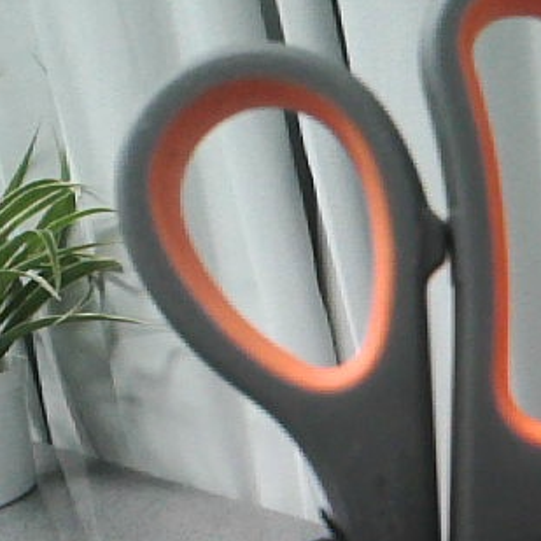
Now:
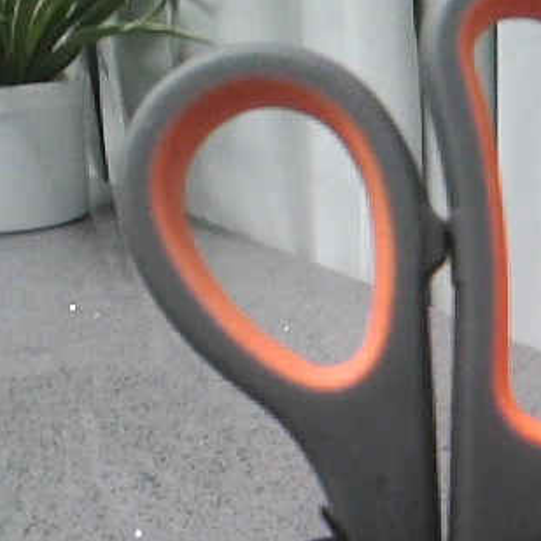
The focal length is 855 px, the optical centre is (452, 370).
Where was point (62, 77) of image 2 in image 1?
[0, 366]
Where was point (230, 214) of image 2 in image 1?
[173, 467]
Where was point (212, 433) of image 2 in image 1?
out of view
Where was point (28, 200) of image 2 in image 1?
out of view
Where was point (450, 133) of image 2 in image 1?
moved
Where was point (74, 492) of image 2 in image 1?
out of view
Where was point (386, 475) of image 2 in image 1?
moved
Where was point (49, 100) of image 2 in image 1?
out of view
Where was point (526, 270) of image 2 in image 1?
hidden
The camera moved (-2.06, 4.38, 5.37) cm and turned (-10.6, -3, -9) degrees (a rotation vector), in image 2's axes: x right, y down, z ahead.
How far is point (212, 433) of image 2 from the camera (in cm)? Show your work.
Match in image 1: out of view, so can't triangulate
Estimated depth ≈ 43.4 cm
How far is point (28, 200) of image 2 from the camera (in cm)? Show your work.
Match in image 1: out of view, so can't triangulate
Estimated depth ≈ 79.3 cm
